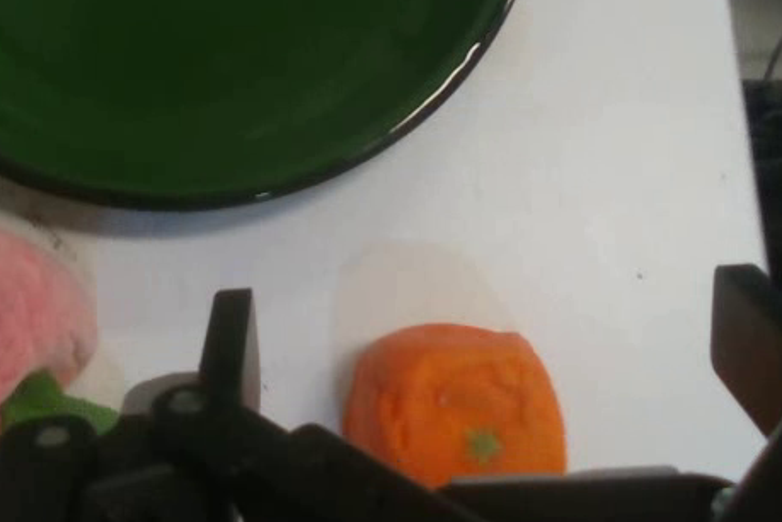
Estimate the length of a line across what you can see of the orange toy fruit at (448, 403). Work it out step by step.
Physical span ≈ 5.9 cm
Endpoints: (343, 416), (555, 391)
Span in pixels = √((555 − 343)² + (416 − 391)²) = 213 px
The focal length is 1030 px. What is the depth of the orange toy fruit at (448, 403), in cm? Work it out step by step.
Distance = focal length × physical span / span in pixels = 1030 × 5.9 / 213 = 28.5 cm
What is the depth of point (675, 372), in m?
0.321
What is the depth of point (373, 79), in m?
0.328
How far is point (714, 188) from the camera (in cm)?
33.5
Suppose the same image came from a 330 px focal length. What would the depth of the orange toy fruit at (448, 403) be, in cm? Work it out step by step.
Distance = focal length × physical span / span in pixels = 330 × 5.9 / 213 = 9.1 cm
